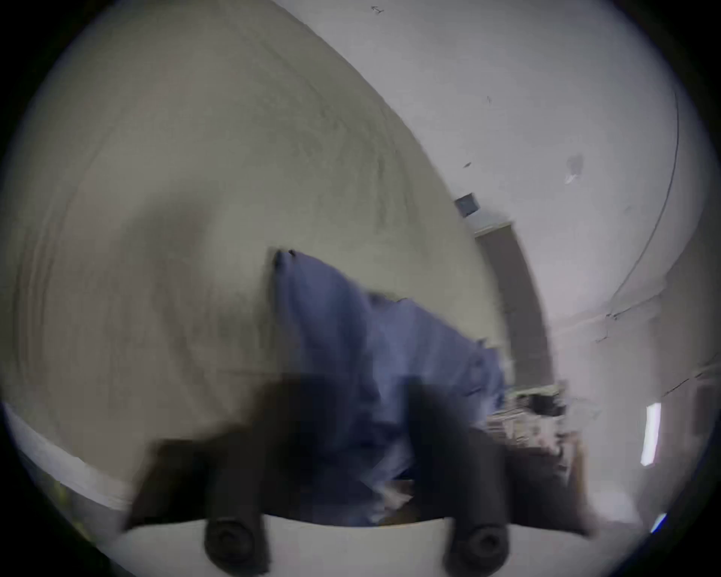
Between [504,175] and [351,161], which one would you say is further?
[504,175]

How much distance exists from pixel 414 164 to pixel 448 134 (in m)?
0.692

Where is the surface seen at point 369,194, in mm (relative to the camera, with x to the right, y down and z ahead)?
(9, -106, 221)

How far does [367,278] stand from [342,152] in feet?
0.471

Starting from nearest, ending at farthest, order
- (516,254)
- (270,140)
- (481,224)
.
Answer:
1. (270,140)
2. (516,254)
3. (481,224)

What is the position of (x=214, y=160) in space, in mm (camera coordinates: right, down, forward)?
(-84, -75, 89)

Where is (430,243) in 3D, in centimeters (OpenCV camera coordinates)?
(12.0, -8.0, 35.1)

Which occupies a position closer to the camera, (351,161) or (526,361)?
(351,161)

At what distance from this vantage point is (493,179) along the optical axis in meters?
1.067

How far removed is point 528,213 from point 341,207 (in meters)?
1.762

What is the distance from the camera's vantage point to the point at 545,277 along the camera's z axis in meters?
1.926

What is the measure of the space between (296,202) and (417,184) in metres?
0.373

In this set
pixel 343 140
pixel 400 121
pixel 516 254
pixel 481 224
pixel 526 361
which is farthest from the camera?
pixel 481 224

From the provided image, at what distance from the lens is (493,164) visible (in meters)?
0.969

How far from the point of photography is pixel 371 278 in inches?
7.24

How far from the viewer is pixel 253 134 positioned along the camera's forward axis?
0.113 metres

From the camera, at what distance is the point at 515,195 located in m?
1.132

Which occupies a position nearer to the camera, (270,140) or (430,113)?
(270,140)

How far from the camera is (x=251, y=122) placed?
0.112m

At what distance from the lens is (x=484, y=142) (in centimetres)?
86.2

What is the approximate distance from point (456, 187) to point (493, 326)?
89.2cm

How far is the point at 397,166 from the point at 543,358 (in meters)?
1.241

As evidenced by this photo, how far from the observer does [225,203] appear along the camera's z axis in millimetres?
93
